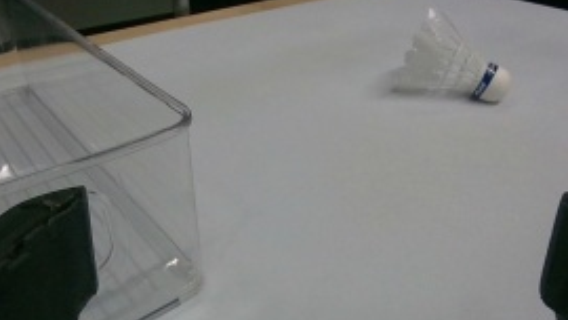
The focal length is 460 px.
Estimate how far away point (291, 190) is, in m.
0.25
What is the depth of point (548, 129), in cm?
30.7
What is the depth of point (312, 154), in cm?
27.6
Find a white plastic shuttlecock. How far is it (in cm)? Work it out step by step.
Position in the image: (444, 68)
Edge pixels: (413, 47), (506, 93)
Span in the image = sqrt((506 - 413)^2 + (93 - 47)^2) = 104 px
Physical span ≈ 7.5 cm
Distance from the camera = focal length * physical span / span in the image = 460 * 7.5 / 104 = 33.2 cm
